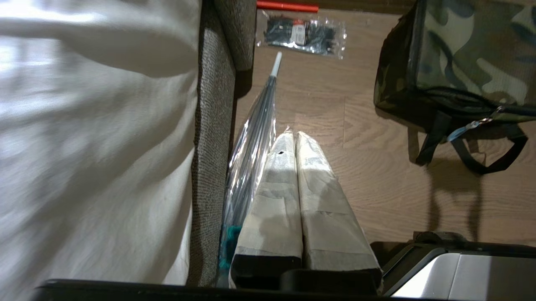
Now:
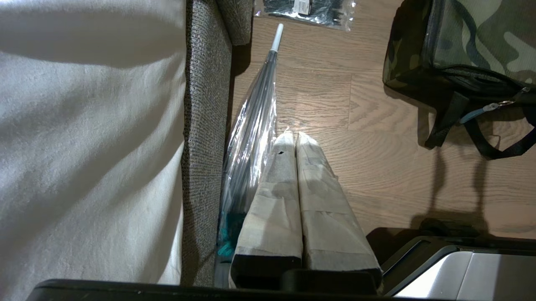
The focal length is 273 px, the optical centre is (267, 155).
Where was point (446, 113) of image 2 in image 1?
[432, 131]
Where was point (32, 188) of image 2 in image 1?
[91, 156]
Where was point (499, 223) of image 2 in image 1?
[491, 237]
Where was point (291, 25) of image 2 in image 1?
[289, 53]
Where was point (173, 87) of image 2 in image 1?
[188, 98]
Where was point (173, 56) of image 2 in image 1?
[189, 72]
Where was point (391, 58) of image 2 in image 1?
[380, 82]
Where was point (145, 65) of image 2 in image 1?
[168, 77]
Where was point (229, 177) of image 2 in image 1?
[231, 192]
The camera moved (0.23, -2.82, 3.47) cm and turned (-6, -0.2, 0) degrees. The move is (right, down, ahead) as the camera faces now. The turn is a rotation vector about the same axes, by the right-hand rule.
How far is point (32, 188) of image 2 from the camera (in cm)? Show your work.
Match in image 1: (91, 156)
Lens distortion: small
Without the rotation = (91, 156) rotated by (6, 0.2, 0) degrees = (91, 127)
Parallax in y = 127 - 188 = -61 px
Pixels from centre = 127 - 155 = -28 px
Depth = (focal length * move down - pixels from centre * move ahead) / parallax = (273 * (-2.82) - (-28) * 3.47) / (-61) = (-769.86 - (-97.16)) / (-61) = -672.7 / (-61) = 11.0 cm
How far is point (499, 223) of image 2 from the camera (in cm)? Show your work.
Match in image 1: (491, 237)
Lens distortion: small
Without the rotation = (491, 237) rotated by (6, 0.2, 0) degrees = (487, 207)
Parallax in y = 207 - 223 = -16 px
Pixels from centre = 207 - 155 = 52 px
Depth = (focal length * move down - pixels from centre * move ahead) / parallax = (273 * (-2.82) - 52 * 3.47) / (-16) = (-769.86 - 180.44) / (-16) = -950.3 / (-16) = 59.4 cm
